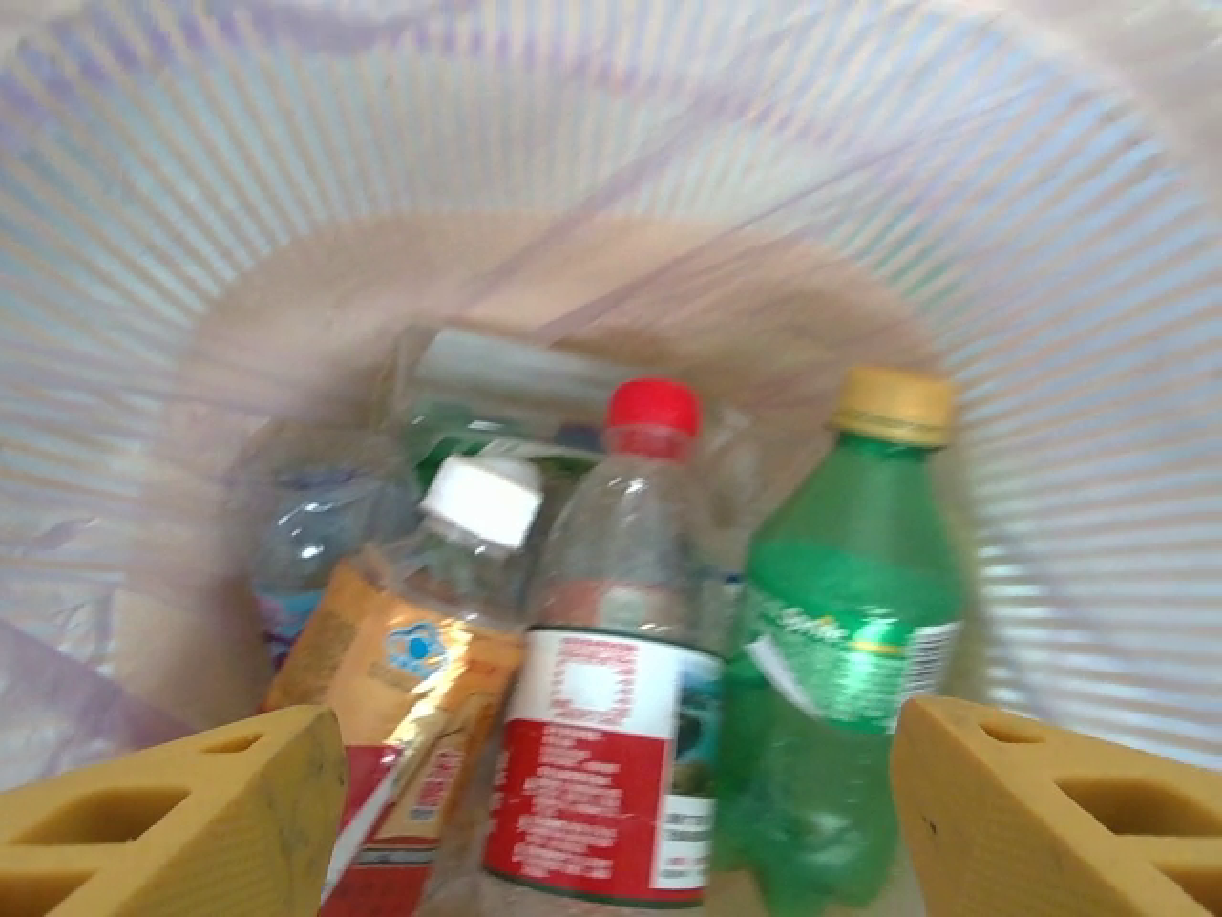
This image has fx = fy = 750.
Input: Is the cap at <898, 405> too wide for a 3 cm grip?
Output: No
Input: the spot where the cap at <898, 405> is: what camera-relative move (left/right, up/down, forward/back) gets the bottle at <846, 625> there? I need it in cm. Positive means right and down and forward.
Output: [1.6, -5.8, 0.7]
Input: In this photo, would you say the bin at <745, 195> is down or up from the cap at <898, 405>?
Output: up
